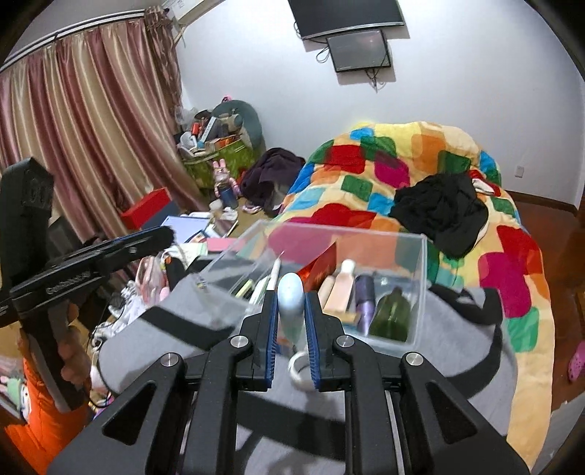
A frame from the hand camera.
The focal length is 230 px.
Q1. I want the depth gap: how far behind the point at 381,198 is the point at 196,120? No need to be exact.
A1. 4 ft

